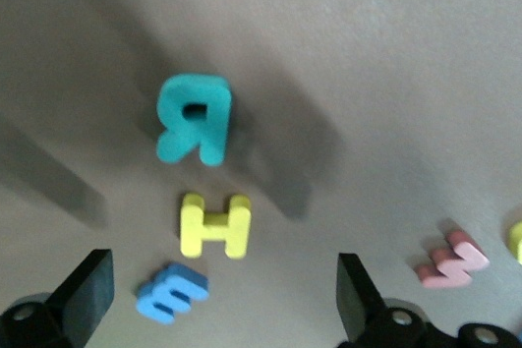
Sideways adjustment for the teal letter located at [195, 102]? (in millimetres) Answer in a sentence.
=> My estimate is 9 mm to the left.
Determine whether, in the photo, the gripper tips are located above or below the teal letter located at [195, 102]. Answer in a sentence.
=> The gripper tips appear below the teal letter located at [195, 102] in the photo.
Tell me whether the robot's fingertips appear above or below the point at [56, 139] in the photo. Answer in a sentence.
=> The robot's fingertips appear below the point at [56, 139] in the photo.
